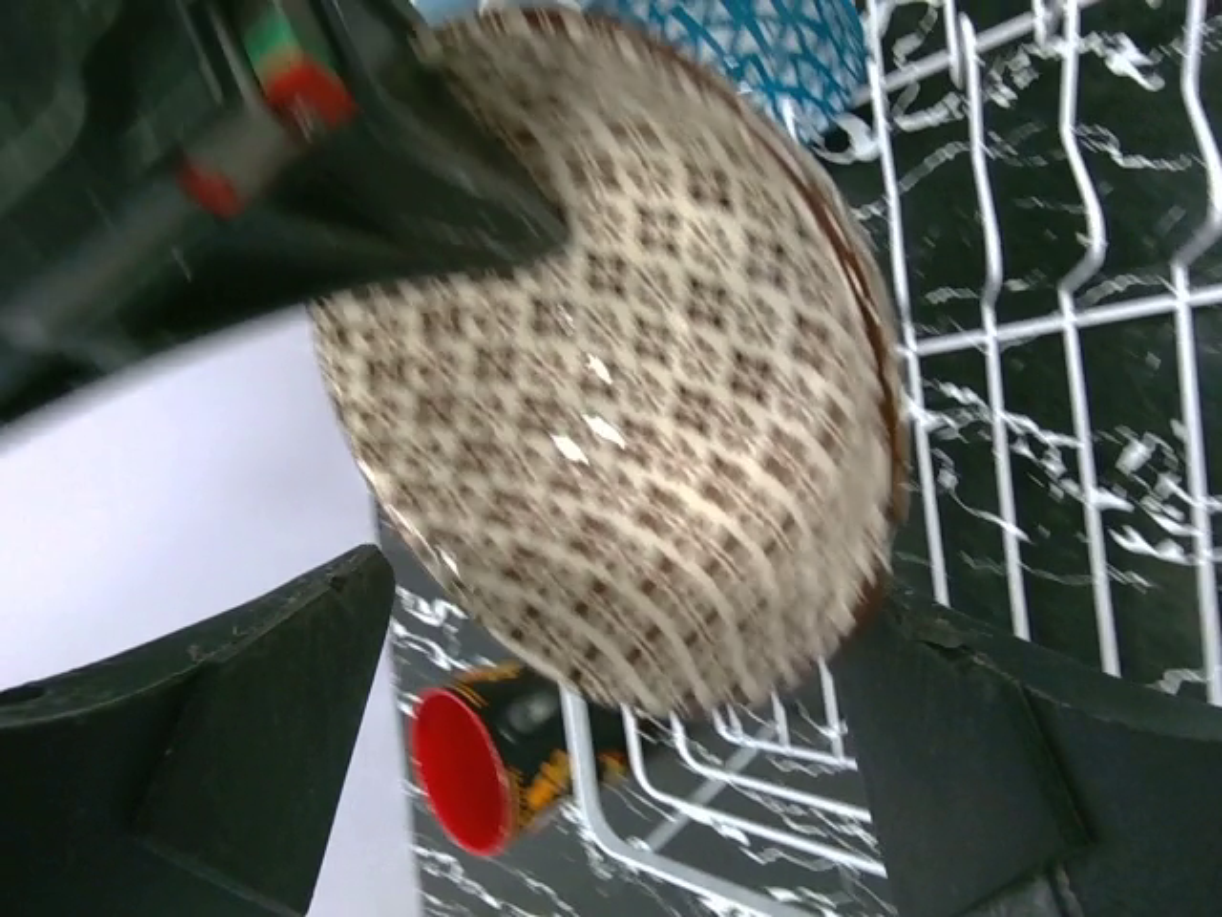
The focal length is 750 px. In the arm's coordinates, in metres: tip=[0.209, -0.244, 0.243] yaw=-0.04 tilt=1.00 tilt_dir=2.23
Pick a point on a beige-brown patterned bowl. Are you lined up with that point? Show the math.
Beige-brown patterned bowl: pixel (631, 440)
Where the gripper would land, going straight down: (648, 549)
Gap right in the picture: about -0.012 m
Gap up in the picture: about 0.022 m
Picture right, in the arm's axes = (cos(yaw), sin(yaw)) = (cos(-0.04), sin(-0.04)) = (0.999, -0.040)
Picture up, in the arm's axes = (-sin(yaw), cos(yaw)) = (0.040, 0.999)
Move = gap right * picture right + gap up * picture up = -0.012 * (0.999, -0.040) + 0.022 * (0.040, 0.999) = (-0.011, 0.022) m
Goal = tip + move = (0.209, -0.244) + (-0.011, 0.022) = (0.198, -0.222) m
Distance to move = sqrt((-0.011)^2 + 0.022^2) = 0.025 m
Lined up (within 0.02 m)? 0.025 >= 0.02, so no
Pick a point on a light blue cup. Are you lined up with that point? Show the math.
Light blue cup: pixel (791, 56)
Where the gripper would land, going straight down: (648, 549)
Gap right in the picture: about -0.088 m, after correcting for the viewing angle (in raw pixels, the point is right of the landing spot)
Gap up in the picture: about 0.168 m
Picture right, in the arm's axes = (cos(yaw), sin(yaw)) = (cos(-0.04), sin(-0.04)) = (0.999, -0.040)
Picture up, in the arm's axes = (-sin(yaw), cos(yaw)) = (0.040, 0.999)
Move = gap right * picture right + gap up * picture up = -0.088 * (0.999, -0.040) + 0.168 * (0.040, 0.999) = (-0.081, 0.171) m
Goal = tip + move = (0.209, -0.244) + (-0.081, 0.171) = (0.128, -0.073) m
Distance to move = sqrt((-0.081)^2 + 0.171^2) = 0.189 m
Lined up (within 0.02 m)? 0.189 >= 0.02, so no
